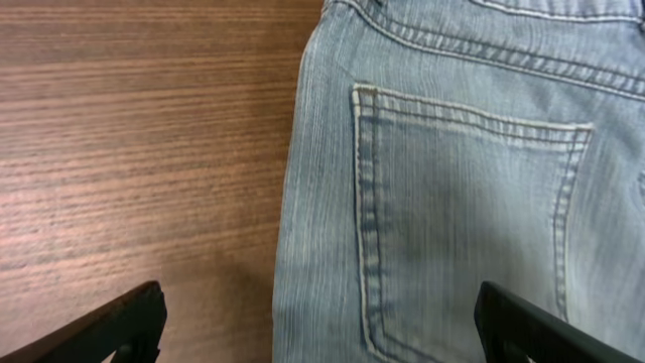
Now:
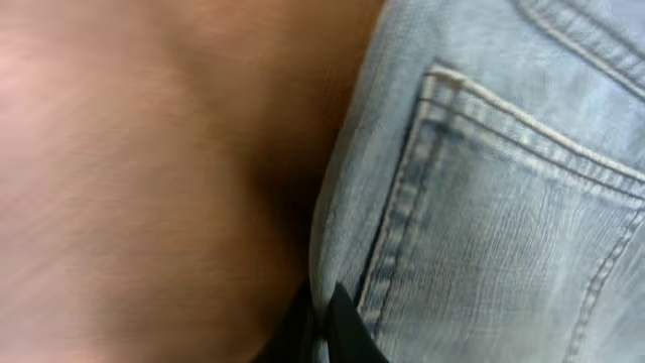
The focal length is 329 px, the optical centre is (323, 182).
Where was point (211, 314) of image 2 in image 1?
out of view
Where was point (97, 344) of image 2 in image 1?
out of view
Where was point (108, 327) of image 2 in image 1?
out of view
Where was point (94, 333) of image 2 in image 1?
out of view
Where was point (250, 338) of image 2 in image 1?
out of view
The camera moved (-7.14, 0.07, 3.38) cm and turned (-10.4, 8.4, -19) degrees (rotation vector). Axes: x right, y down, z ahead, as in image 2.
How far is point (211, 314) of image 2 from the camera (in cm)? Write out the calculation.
In image 1: out of view, so can't triangulate
Depth ≈ 8.9 cm
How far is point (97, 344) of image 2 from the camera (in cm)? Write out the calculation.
In image 1: out of view, so can't triangulate
Depth ≈ 7.9 cm
